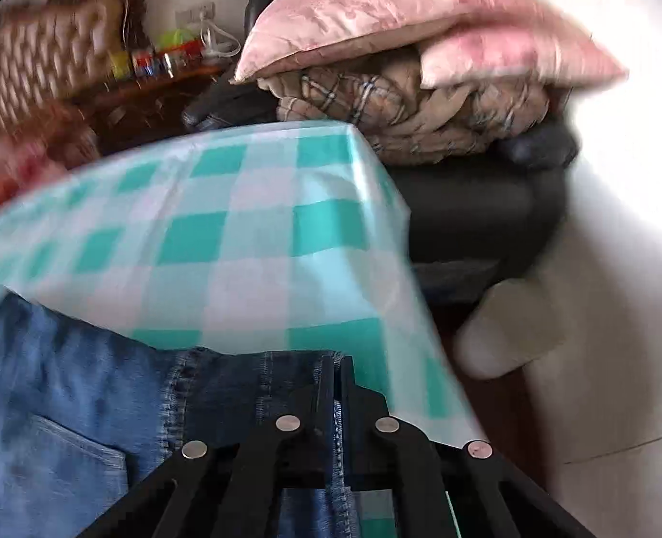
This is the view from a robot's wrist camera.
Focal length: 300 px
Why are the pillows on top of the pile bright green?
They're pink, not green.
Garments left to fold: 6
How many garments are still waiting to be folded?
6 garments
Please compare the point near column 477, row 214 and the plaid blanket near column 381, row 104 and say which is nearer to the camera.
The plaid blanket
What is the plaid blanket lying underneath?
The pillows.
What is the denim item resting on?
A checked tablecloth.
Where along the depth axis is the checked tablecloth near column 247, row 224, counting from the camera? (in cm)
23.9 centimeters
